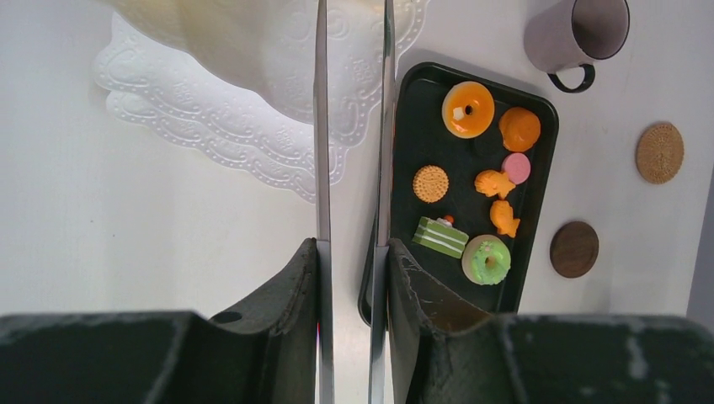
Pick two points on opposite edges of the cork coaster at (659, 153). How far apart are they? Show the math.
True span ≈ 10.1 cm
Opposite edges: (659, 121), (659, 183)
Span in pixels = 183 - 121 = 62 px
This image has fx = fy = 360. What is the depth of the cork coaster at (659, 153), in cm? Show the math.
Distance from the camera = focal length * true span / span in pixels = 360 * 10.1 / 62 = 58.6 cm
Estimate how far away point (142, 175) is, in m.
0.394
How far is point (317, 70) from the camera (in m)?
0.182
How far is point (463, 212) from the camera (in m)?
0.503
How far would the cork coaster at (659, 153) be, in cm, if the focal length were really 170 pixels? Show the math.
Distance from the camera = focal length * true span / span in pixels = 170 * 10.1 / 62 = 27.7 cm
